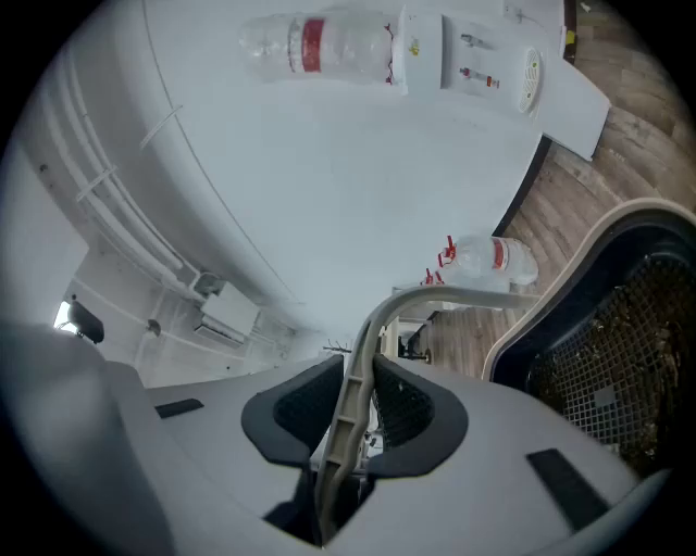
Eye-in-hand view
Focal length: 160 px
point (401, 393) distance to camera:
7.3 cm
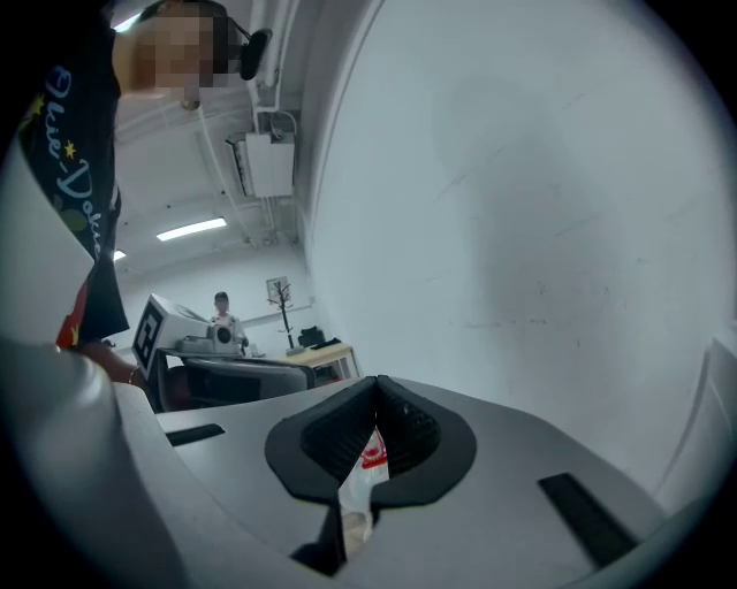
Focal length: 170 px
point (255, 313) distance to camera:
301.6 cm
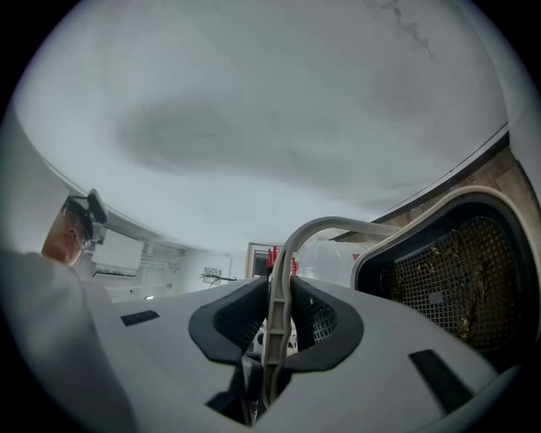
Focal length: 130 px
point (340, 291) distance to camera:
7.3 cm
